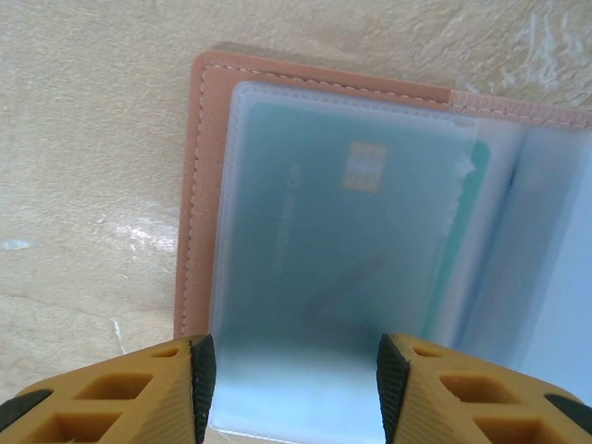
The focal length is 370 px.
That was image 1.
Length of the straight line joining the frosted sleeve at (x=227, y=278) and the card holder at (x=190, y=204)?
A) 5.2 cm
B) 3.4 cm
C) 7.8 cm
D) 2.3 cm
D
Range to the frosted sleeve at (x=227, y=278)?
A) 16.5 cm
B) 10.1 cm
B
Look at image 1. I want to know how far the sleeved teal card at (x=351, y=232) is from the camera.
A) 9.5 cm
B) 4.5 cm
A
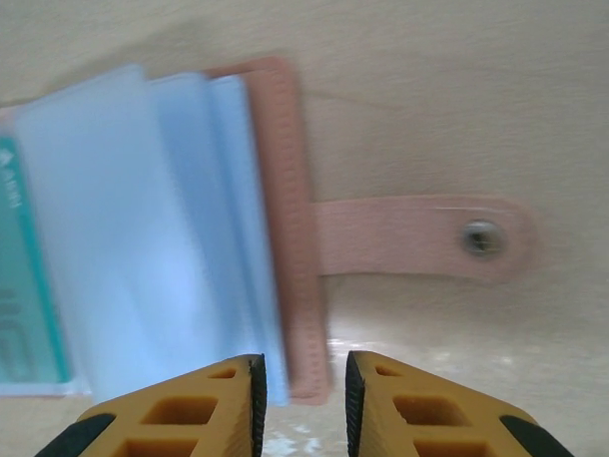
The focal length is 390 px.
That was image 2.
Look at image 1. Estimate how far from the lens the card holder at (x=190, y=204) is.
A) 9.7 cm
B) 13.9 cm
A
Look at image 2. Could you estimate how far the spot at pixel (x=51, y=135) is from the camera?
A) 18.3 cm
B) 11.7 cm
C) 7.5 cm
B
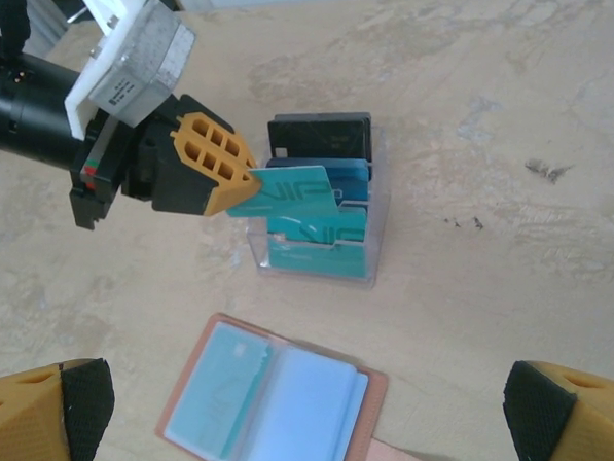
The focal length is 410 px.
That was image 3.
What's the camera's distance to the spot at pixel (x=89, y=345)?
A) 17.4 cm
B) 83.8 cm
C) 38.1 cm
C
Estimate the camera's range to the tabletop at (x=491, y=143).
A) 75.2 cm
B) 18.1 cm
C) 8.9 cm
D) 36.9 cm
D
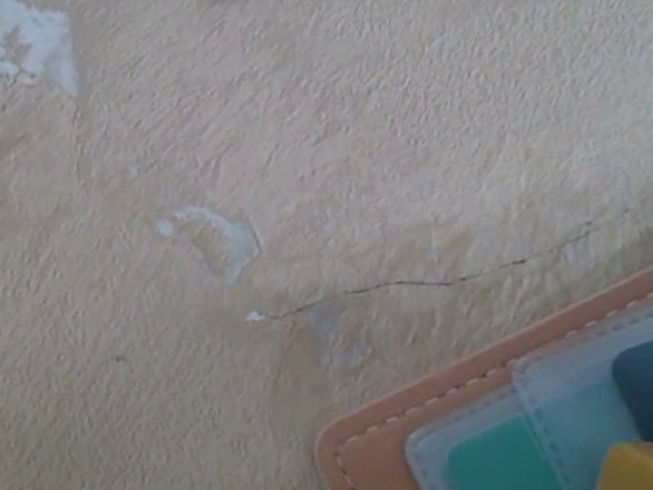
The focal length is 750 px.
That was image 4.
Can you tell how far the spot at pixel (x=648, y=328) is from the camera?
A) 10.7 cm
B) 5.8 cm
A
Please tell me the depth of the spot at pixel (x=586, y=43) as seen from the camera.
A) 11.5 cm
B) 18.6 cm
A
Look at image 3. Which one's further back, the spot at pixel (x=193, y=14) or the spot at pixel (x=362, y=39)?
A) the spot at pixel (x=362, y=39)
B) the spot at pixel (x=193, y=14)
B
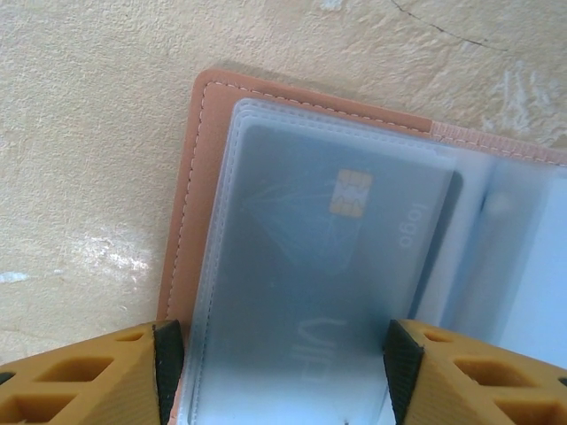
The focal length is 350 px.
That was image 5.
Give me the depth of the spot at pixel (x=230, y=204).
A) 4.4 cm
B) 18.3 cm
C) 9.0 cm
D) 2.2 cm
C
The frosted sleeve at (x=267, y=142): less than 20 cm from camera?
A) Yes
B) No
A
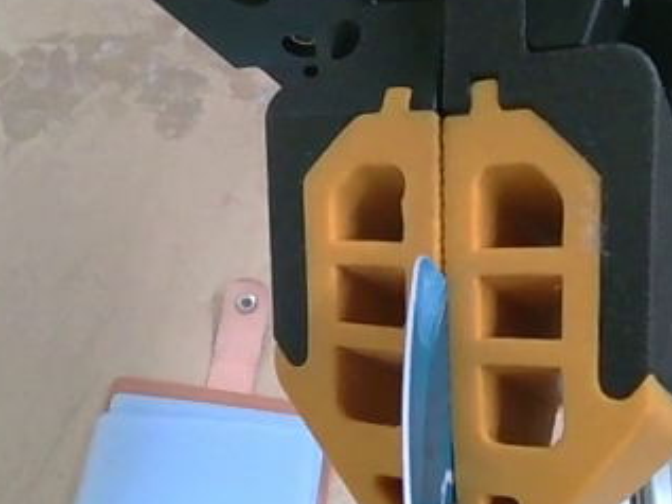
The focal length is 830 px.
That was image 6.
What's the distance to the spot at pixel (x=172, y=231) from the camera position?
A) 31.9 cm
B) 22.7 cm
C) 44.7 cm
C
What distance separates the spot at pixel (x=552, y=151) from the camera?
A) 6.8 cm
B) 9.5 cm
B
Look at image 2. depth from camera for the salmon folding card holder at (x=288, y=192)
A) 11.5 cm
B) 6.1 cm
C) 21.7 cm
A
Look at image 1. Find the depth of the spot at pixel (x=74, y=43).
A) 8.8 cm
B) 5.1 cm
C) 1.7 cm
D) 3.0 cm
A
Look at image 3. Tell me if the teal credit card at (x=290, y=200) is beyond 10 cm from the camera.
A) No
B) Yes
B
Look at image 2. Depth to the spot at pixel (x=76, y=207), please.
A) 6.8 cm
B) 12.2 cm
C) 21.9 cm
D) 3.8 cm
B
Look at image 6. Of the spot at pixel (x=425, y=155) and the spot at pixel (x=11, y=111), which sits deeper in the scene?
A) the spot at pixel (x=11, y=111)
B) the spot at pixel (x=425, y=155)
A
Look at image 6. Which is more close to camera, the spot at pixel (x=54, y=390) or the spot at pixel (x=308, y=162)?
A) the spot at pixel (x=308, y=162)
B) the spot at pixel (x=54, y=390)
A
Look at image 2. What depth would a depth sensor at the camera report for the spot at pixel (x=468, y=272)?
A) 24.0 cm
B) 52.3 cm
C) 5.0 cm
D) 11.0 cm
D
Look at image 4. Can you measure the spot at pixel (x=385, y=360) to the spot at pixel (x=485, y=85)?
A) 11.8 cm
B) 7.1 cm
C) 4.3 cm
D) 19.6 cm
C
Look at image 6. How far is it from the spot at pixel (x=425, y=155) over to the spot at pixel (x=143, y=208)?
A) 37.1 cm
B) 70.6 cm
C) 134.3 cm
A
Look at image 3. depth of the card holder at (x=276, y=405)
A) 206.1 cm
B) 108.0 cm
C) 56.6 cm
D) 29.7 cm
D
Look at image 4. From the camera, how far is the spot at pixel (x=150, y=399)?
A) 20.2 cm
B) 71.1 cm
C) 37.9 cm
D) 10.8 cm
D
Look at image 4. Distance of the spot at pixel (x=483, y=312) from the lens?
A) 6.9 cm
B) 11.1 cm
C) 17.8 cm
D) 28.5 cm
B
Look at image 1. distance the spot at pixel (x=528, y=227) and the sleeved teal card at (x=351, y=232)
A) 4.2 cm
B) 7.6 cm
A
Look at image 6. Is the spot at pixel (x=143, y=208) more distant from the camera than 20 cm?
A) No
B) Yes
B
